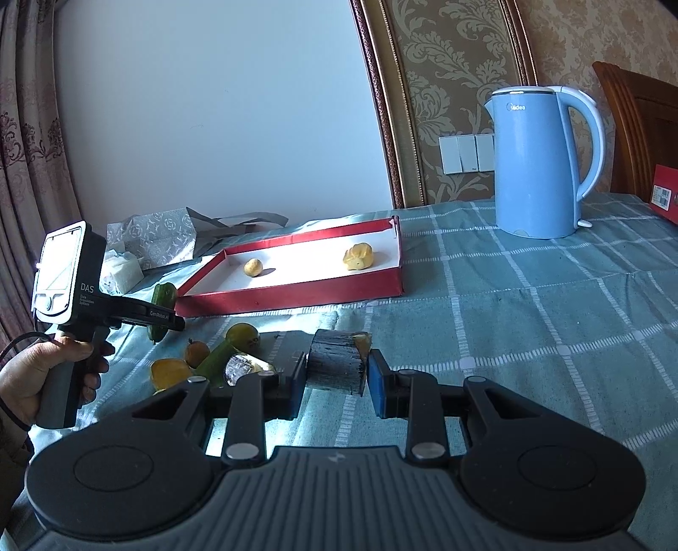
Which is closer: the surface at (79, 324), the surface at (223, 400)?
the surface at (223, 400)
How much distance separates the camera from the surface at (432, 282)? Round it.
approximately 14 in
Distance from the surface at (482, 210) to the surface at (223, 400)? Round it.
approximately 23 in
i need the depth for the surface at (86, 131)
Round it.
approximately 34 in
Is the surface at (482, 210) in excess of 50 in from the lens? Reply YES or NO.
NO
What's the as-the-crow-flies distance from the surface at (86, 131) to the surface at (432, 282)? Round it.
approximately 54 in
